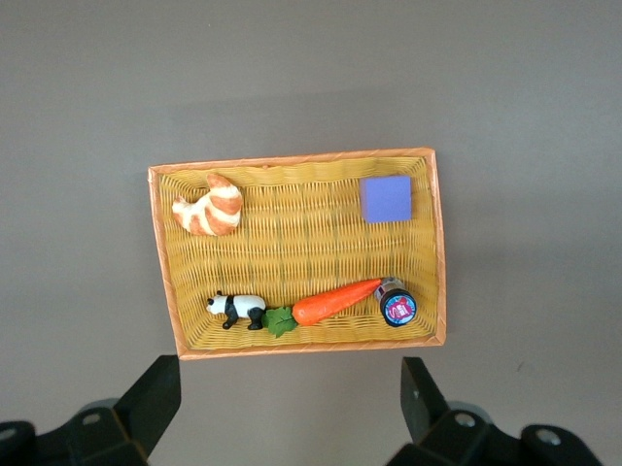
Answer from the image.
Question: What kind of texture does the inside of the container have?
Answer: A woven wicker texture

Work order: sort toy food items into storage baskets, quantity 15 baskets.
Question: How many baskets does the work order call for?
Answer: 15 baskets

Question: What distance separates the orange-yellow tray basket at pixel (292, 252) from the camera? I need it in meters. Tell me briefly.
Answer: That's 0.592 meters.

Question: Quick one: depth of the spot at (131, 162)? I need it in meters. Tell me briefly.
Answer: Roughly 0.579 meters.

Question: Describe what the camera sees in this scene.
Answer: A rectangular yellow woven basket with an orange-brown rim sits on a plain grey surface, seen from above. Inside are a croissant, a purple-blue block, a panda figure, a carrot with a green top and a small jar with a dark lid. Two black gripper fingers show at the bottom of the view.

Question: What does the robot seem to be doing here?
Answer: Getting ready to pick items from a basket

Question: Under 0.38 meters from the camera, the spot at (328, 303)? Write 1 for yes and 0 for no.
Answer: 0

